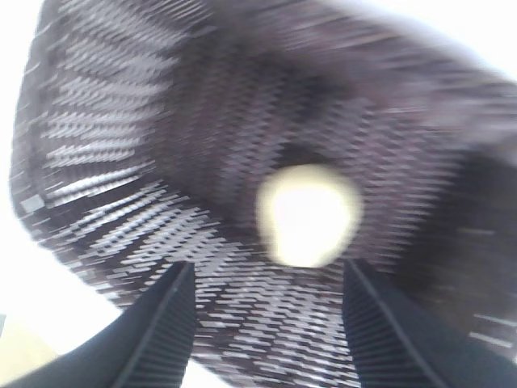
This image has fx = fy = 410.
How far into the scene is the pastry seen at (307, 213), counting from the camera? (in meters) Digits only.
0.261
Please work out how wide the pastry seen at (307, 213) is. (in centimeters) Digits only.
6.8
